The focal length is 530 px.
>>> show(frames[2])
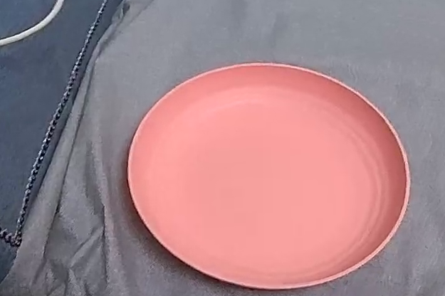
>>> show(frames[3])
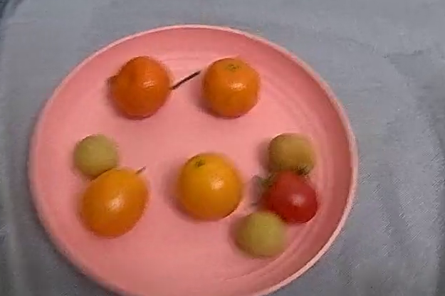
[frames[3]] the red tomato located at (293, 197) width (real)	3.5 cm.
